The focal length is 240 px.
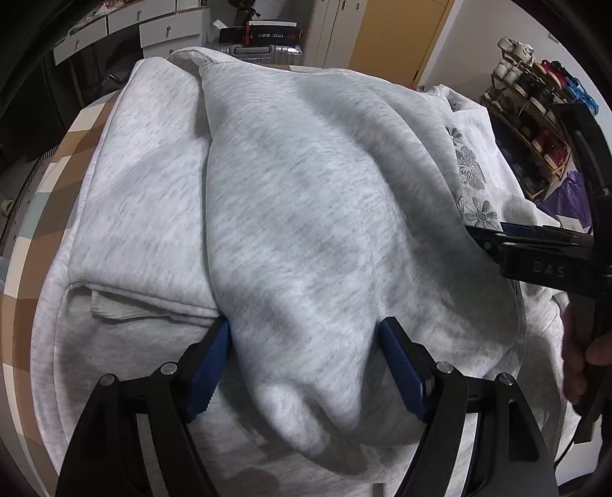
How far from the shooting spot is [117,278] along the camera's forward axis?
80 mm

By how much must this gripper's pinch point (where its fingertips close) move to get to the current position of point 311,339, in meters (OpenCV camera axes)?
(0.003, -0.004, -0.043)

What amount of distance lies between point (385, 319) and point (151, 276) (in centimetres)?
10.8

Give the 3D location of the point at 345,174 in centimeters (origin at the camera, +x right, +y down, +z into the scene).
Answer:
(2.1, -4.3, 11.2)

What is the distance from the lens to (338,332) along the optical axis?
9.2 centimetres

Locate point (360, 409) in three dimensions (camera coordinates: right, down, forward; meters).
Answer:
(0.026, 0.069, 0.091)

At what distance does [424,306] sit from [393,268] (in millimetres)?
29

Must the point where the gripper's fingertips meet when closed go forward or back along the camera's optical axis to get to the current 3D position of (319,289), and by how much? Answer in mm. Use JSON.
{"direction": "back", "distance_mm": 36}

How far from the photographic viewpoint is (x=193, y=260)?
0.097 m

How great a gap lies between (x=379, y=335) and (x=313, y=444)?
0.062 meters

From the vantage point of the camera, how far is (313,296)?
3.65 inches

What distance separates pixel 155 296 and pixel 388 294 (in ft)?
0.370

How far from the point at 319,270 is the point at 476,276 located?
0.334 ft

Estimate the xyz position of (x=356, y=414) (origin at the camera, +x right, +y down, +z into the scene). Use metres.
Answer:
(0.024, 0.071, 0.090)

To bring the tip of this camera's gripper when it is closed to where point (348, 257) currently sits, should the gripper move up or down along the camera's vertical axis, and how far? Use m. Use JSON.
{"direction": "up", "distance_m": 0.036}

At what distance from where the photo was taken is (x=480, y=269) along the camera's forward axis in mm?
115

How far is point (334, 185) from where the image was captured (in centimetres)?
10.6

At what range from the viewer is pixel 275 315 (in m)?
0.089

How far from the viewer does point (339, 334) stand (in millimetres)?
92

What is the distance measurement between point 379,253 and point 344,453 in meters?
0.105

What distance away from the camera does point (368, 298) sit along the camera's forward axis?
4.05 inches

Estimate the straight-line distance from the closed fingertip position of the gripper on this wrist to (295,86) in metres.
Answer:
0.163
